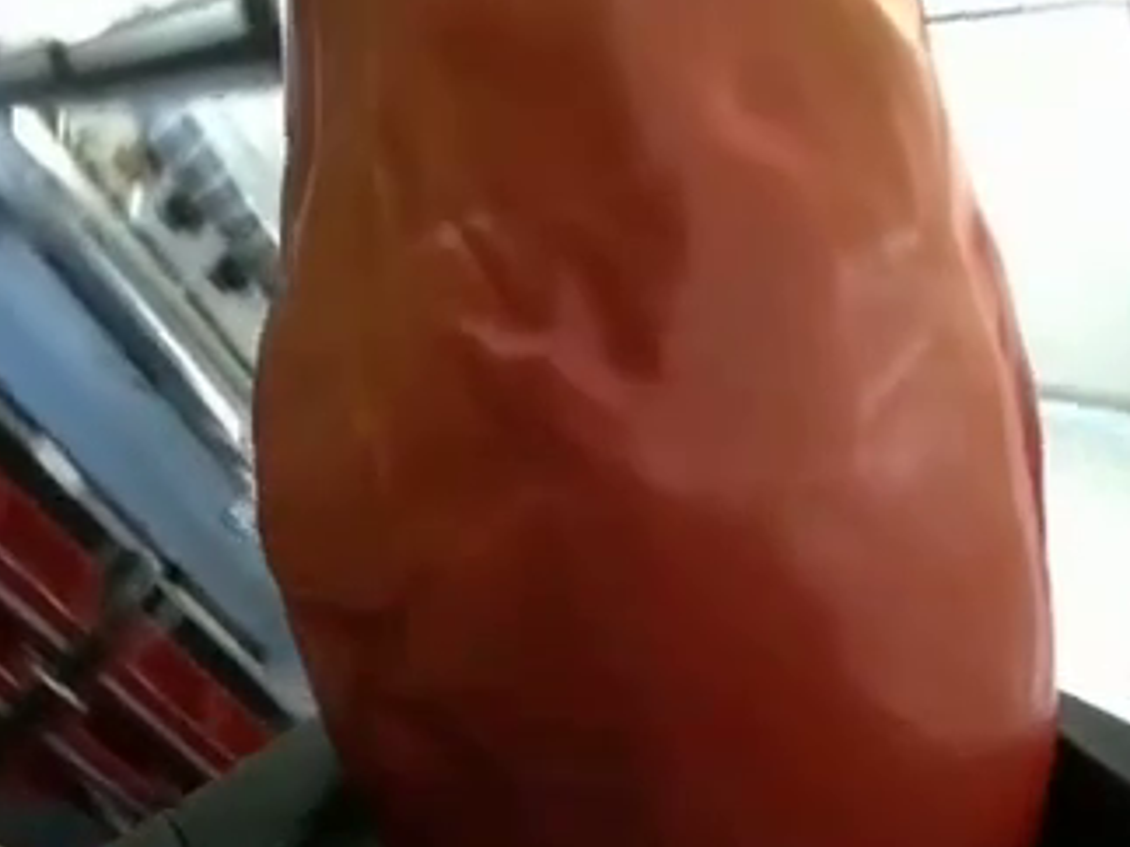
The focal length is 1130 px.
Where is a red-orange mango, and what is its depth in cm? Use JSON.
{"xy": [645, 442], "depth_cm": 6.9}
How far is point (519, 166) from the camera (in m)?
0.07
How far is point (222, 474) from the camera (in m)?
5.21
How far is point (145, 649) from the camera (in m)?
4.88
